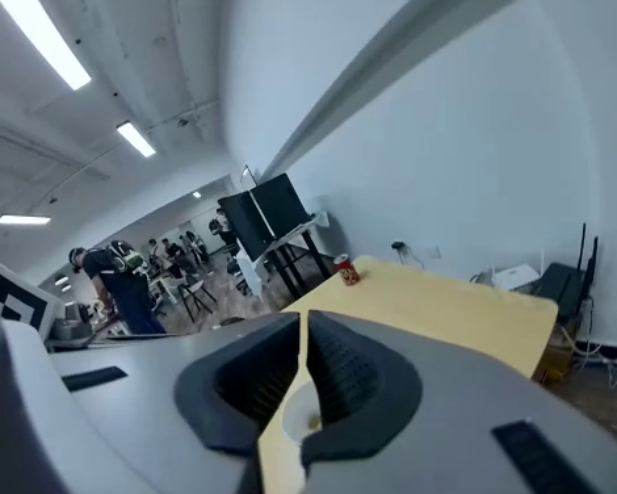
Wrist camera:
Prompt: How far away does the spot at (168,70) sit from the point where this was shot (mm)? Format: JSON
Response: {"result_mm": 1615}

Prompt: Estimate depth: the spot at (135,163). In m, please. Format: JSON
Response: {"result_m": 3.182}

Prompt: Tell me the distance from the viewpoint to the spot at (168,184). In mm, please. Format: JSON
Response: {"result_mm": 3550}

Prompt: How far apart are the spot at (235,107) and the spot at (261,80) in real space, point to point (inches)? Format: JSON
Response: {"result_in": 43.1}

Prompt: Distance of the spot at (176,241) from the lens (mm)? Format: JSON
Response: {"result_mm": 4162}

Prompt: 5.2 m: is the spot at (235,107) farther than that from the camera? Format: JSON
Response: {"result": false}

